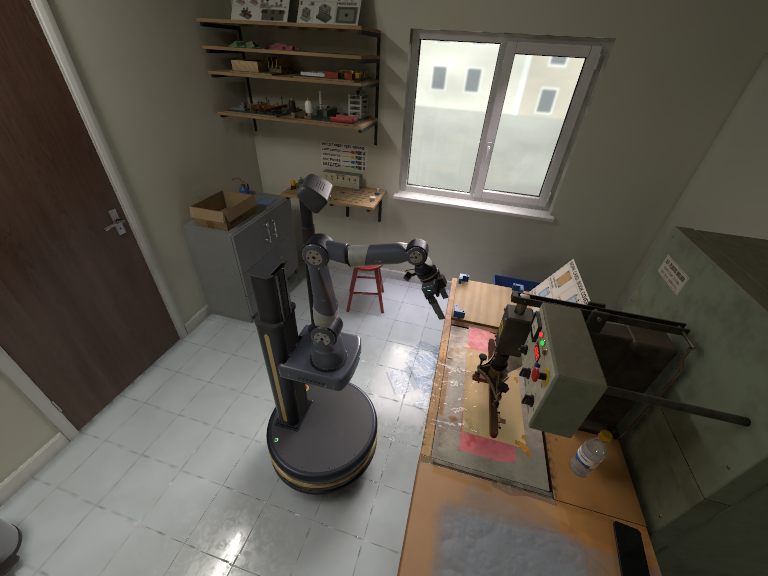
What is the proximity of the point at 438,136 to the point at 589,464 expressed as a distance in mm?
3924

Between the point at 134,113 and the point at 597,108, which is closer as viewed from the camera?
the point at 134,113

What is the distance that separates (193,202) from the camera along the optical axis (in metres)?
2.37

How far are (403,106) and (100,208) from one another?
2027 mm

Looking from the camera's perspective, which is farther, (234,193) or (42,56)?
(234,193)

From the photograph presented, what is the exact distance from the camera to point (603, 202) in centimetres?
243.4

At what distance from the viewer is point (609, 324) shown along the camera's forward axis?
1067mm

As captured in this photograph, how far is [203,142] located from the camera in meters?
2.35

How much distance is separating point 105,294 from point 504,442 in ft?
7.30

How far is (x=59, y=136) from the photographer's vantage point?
153.2 cm

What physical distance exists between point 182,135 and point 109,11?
65.4 cm

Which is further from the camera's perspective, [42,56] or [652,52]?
[652,52]

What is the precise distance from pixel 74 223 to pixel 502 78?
2690 mm

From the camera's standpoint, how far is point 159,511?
1594 mm

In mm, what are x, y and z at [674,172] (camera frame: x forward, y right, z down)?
(2218, 1976, -786)

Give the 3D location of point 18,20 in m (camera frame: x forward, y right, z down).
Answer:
(1.328, -1.489, -1.089)

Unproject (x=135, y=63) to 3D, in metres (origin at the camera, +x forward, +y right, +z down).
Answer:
(1.795, -1.368, -1.236)

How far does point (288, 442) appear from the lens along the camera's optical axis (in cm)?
164.2

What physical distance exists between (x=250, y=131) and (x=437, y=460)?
2.90 metres

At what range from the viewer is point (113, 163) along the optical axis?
5.813 feet

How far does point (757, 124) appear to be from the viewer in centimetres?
177.6
